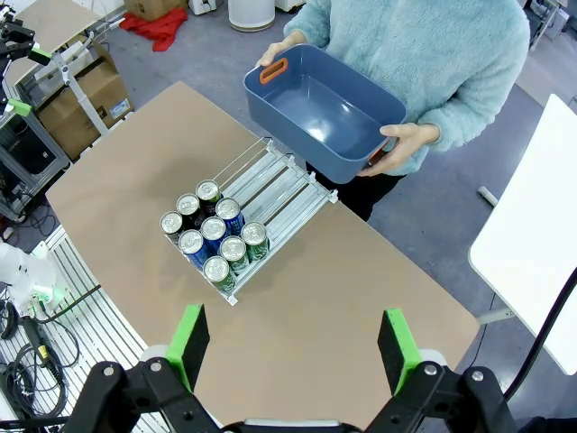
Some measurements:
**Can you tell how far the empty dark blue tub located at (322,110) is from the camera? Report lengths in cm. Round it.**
68 cm

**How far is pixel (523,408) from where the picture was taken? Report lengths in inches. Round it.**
55 in

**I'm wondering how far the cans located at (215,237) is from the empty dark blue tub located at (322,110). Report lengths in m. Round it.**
0.36 m

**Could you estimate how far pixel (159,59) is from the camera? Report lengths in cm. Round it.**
224 cm

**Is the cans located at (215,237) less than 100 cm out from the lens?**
Yes

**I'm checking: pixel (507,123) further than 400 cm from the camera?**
No

